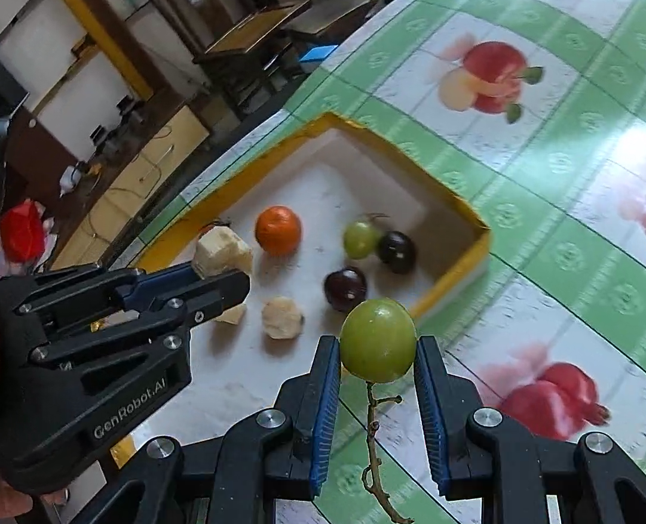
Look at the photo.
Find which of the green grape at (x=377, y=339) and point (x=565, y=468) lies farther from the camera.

green grape at (x=377, y=339)

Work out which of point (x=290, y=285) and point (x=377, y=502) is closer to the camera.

point (x=377, y=502)

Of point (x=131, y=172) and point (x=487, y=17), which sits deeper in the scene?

point (x=131, y=172)

